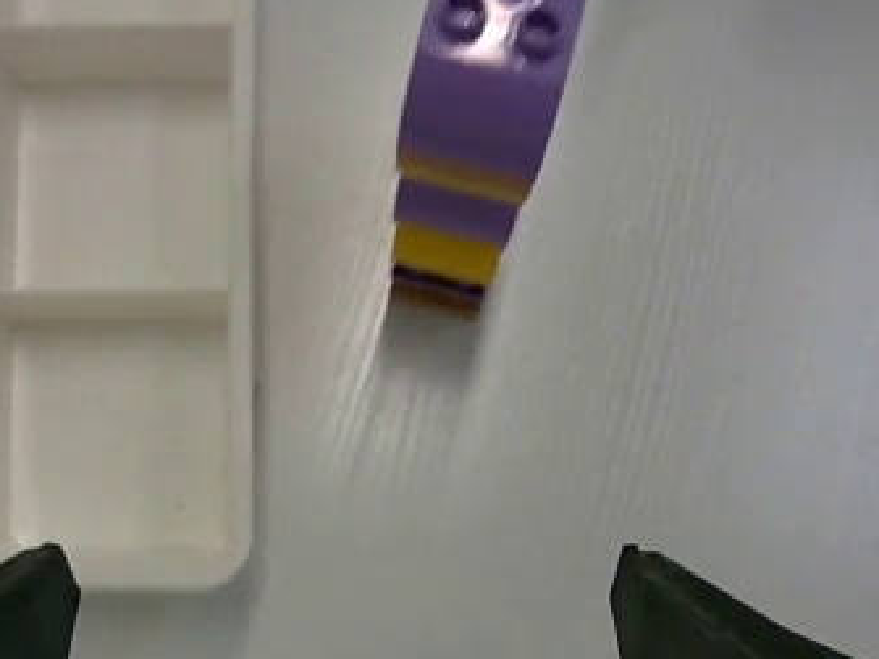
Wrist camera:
How far apart sideways are the gripper tips and the purple brick near <507, 3>, and in what direction (cm)? Format: JSON Use signs: + is right. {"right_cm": 3.3}
How far is the white tray near <87, 274> in front of your fingers, counting only the direction they point (cm)? Format: JSON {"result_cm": 19.7}
Determine the left-right offset of the white tray near <87, 274> from the fingertips. [cm] Format: JSON Count right as positive. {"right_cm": -9.5}
Tool tip moves 5 cm along its heading. Still short of the purple brick near <507, 3> afterwards? Format: JSON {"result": true}
